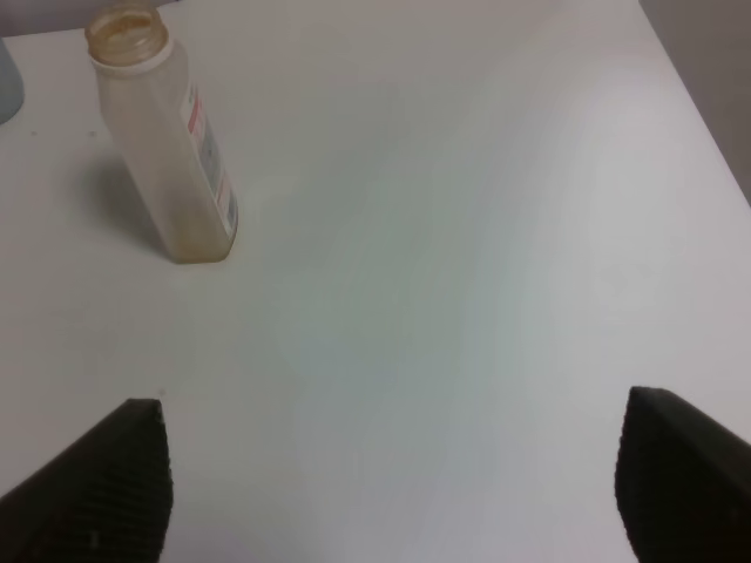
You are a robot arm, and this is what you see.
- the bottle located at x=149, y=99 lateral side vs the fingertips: Left.
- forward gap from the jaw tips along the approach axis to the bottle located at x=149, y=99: 23.0 cm.
